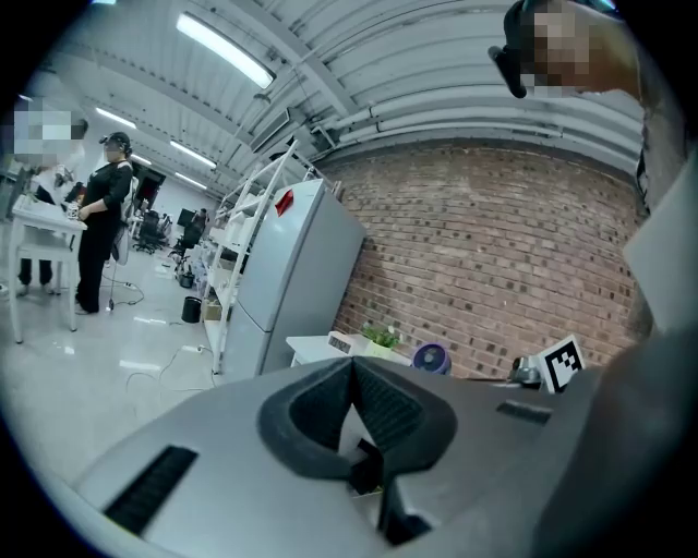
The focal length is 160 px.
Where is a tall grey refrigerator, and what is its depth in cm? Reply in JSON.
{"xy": [293, 273], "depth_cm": 81.0}
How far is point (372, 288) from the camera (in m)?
1.15
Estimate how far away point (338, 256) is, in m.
1.04
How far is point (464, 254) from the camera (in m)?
0.86
